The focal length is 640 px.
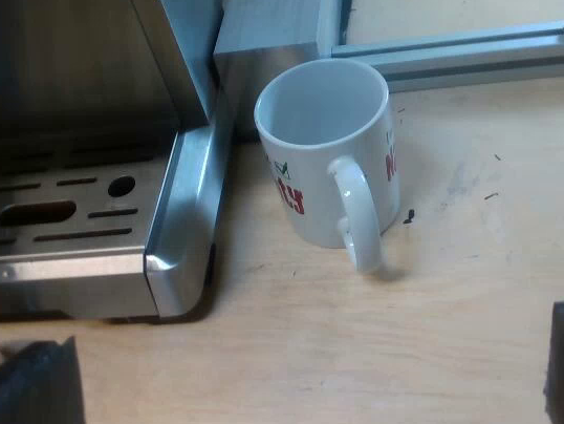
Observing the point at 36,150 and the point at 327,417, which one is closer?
the point at 327,417

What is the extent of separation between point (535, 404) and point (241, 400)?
159 millimetres

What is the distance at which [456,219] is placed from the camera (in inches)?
16.46

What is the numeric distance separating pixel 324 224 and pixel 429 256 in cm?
7.0

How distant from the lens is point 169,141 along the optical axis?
0.449 meters

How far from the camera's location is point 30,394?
0.088 metres

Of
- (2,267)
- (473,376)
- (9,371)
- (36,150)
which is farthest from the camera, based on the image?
(36,150)

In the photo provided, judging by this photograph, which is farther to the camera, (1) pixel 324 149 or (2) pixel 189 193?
(2) pixel 189 193

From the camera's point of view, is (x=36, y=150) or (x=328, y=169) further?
(x=36, y=150)

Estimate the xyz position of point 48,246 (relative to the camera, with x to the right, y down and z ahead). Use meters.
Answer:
(-0.145, 0.021, 0.405)

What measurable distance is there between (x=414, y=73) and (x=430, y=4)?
12.1 centimetres

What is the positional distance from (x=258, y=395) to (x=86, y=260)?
131 millimetres

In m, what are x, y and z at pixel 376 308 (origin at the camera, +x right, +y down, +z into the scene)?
(0.058, 0.059, 0.388)

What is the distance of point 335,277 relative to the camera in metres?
0.410

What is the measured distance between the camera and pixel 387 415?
34.4 cm

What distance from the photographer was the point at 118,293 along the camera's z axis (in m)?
0.396

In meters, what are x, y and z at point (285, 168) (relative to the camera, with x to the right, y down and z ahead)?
(0.002, -0.026, 0.375)

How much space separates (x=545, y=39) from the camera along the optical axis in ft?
1.541

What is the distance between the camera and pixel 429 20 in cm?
56.6

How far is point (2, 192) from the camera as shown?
1.477ft

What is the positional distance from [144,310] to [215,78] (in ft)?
0.585

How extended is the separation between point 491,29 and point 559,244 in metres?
0.188

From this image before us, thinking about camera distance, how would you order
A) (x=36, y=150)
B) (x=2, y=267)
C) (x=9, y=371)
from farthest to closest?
(x=36, y=150) > (x=2, y=267) > (x=9, y=371)
